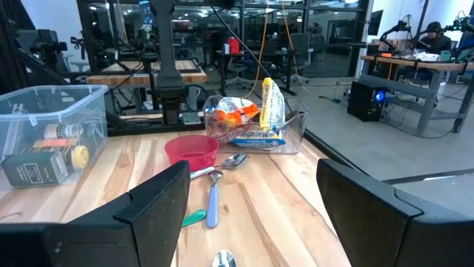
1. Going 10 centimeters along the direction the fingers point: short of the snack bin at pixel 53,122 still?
Yes.
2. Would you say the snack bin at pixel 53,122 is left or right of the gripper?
Left.
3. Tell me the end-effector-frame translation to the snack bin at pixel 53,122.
Left 32.7 centimeters; down 7.5 centimeters; forward 29.6 centimeters.
